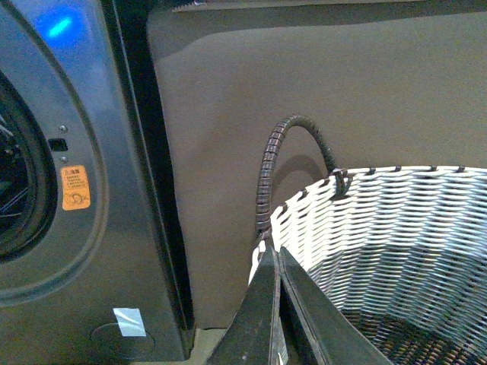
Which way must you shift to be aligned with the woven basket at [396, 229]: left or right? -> right
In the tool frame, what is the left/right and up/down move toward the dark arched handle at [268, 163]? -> It's 1.1 cm to the right and 3.0 cm down in the gripper's frame.
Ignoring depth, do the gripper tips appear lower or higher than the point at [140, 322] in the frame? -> The gripper tips are higher in the frame.
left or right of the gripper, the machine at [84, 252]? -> From what I can see, left.
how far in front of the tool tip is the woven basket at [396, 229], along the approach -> 22.3 cm more.
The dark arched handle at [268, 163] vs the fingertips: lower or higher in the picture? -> The dark arched handle at [268, 163] is higher in the picture.
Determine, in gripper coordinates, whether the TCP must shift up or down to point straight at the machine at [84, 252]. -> To aim directly at the machine at [84, 252], the end effector must shift, in its own frame, down.
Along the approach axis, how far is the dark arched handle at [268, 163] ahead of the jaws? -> Still 13.0 cm.
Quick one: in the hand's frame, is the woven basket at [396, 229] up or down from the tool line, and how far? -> In the gripper's frame, the vertical correction needed to align with the woven basket at [396, 229] is 16.5 cm down.
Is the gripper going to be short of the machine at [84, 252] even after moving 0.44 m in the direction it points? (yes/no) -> No
